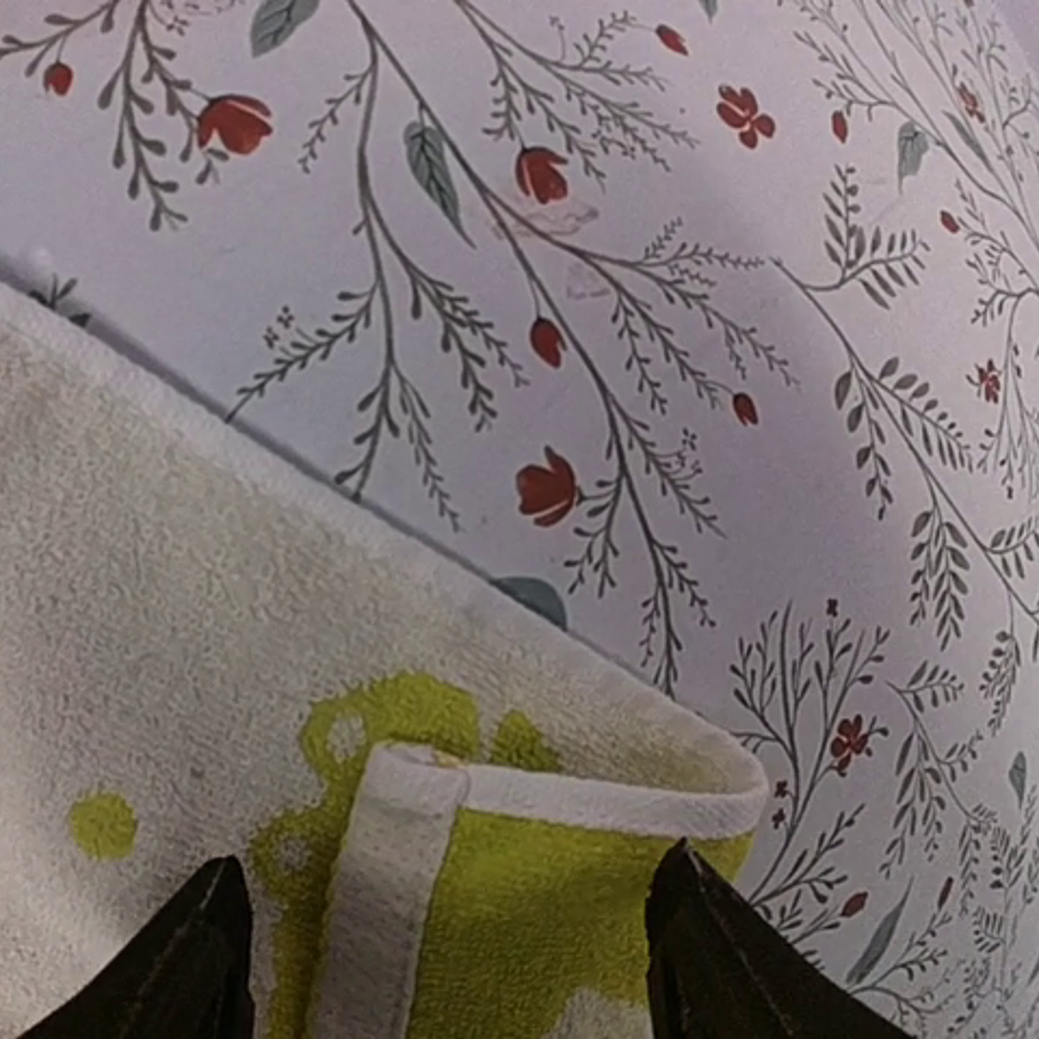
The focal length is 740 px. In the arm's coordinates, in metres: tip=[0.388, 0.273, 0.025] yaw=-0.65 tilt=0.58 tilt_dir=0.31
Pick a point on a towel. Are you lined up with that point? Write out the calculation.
Towel: at (74, 650)
Where the gripper would land: (449, 890)
Error right in the image ≈ -0.049 m
Error up in the image ≈ 0.034 m
Image right, in the arm's axes = (cos(yaw), sin(yaw)) = (cos(-0.65), sin(-0.65)) = (0.796, -0.605)
Image up, in the arm's axes = (-sin(yaw), cos(yaw)) = (0.605, 0.796)
Move = error right × image right + error up × image up = -0.049 × (0.796, -0.605) + 0.034 × (0.605, 0.796) = (-0.018, 0.057) m
Goal = tip + move = (0.388, 0.273) + (-0.018, 0.057) = (0.370, 0.330) m
Length of the move = √((-0.018)² + 0.057²) = 0.060 m
Lined up (within 0.02 m)? 0.060 ≥ 0.02, so no
